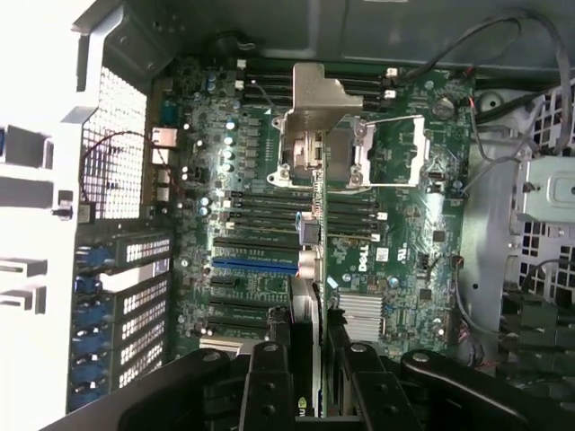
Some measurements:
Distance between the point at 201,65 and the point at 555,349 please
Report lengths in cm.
roughly 39.8 cm
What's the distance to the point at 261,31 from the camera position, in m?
roughly 0.311 m
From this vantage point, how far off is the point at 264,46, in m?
roughly 0.340 m
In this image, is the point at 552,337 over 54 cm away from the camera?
no
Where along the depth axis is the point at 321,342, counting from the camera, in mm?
roughly 135 mm
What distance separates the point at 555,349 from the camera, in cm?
roughly 26.6 cm
